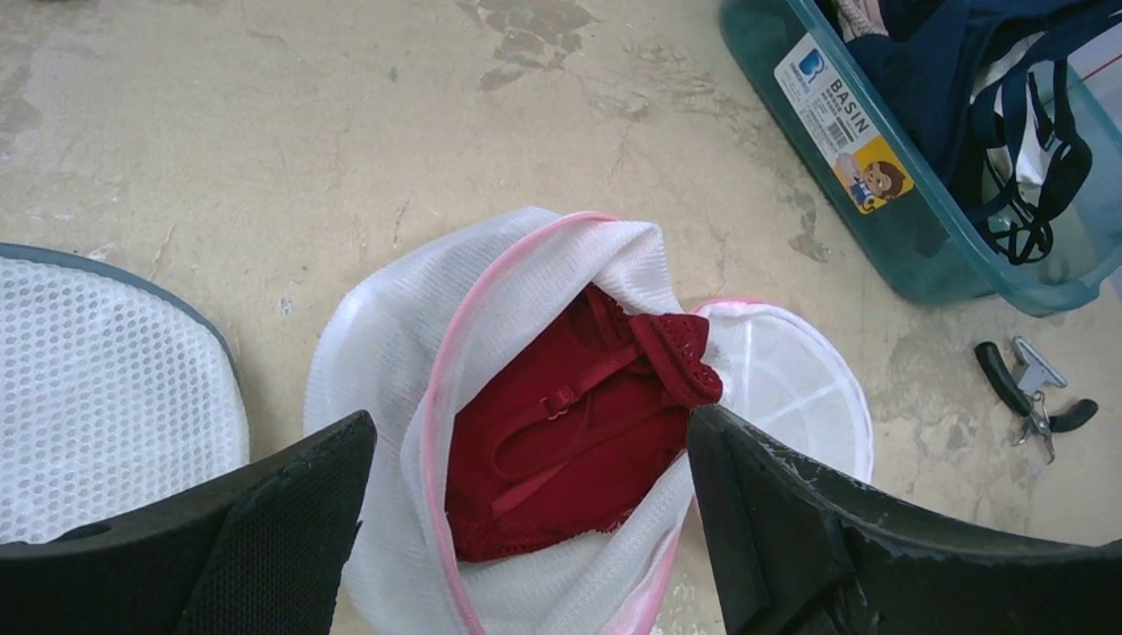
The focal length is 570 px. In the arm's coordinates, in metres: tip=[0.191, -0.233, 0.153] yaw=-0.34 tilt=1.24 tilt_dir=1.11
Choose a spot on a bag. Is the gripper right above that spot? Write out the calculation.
Bag: pixel (484, 283)
Spot straight below the gripper: (467, 469)
Offset right in the image ≈ -0.007 m (measured in the arm's xy plane; from this camera angle, the point appears right of the landing spot)
Offset up in the image ≈ 0.061 m
Image right, in the arm's axes = (cos(yaw), sin(yaw)) = (cos(-0.34), sin(-0.34)) = (0.943, -0.333)
Image up, in the arm's axes = (-sin(yaw), cos(yaw)) = (0.333, 0.943)
Move = offset right × image right + offset up × image up = -0.007 × (0.943, -0.333) + 0.061 × (0.333, 0.943) = (0.014, 0.060) m
New position = tip + move = (0.191, -0.233) + (0.014, 0.060) = (0.205, -0.173) m
Length of the move = √(0.014² + 0.060²) = 0.062 m
Lined up (within 0.02 m)? 0.062 ≥ 0.02, so no
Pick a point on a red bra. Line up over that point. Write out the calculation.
Red bra: pixel (570, 429)
Spot straight below the gripper: (467, 469)
Offset right in the image ≈ 0.044 m
Offset up in the image ≈ 0.019 m
Image right, in the arm's axes = (cos(yaw), sin(yaw)) = (cos(-0.34), sin(-0.34)) = (0.943, -0.333)
Image up, in the arm's axes = (-sin(yaw), cos(yaw)) = (0.333, 0.943)
Move = offset right × image right + offset up × image up = 0.044 × (0.943, -0.333) + 0.019 × (0.333, 0.943) = (0.048, 0.003) m
New position = tip + move = (0.191, -0.233) + (0.048, 0.003) = (0.239, -0.230) m
Length of the move = √(0.048² + 0.003²) = 0.048 m
Lined up before the move (within 0.02 m)? 0.048 ≥ 0.02, so no
